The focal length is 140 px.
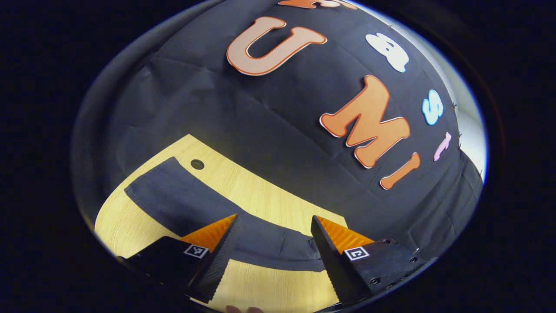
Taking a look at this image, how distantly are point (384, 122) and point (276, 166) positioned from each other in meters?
0.508

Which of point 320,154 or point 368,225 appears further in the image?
point 368,225

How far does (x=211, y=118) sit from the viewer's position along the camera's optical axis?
0.514 meters

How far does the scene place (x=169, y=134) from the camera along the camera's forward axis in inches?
20.64

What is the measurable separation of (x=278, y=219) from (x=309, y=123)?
1.485 feet

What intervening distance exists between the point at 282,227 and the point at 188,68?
829mm

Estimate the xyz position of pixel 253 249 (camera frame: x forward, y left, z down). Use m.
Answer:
(0.351, 0.078, 0.322)

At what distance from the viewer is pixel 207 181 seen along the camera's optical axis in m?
0.483

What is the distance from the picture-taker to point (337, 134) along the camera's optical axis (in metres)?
0.472

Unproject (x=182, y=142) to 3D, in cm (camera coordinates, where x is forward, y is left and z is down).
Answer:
(53.8, 44.7, -9.3)

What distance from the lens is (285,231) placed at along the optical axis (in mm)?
490

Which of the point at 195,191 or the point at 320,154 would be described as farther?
the point at 320,154

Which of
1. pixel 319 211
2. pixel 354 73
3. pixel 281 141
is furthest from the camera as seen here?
pixel 319 211

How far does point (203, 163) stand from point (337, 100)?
59.2 cm

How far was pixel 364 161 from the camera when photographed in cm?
52.1

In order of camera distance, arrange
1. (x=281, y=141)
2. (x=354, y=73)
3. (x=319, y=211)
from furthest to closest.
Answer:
(x=319, y=211)
(x=281, y=141)
(x=354, y=73)

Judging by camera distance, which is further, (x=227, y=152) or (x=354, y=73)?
(x=227, y=152)

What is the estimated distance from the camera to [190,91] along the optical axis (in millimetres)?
426

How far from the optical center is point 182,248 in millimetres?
59

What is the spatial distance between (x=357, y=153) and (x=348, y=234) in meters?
0.502

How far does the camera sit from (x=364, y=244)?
72 millimetres

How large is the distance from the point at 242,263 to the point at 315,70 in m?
0.705

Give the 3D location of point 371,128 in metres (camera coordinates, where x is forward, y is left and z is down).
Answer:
(0.419, -0.350, -0.130)
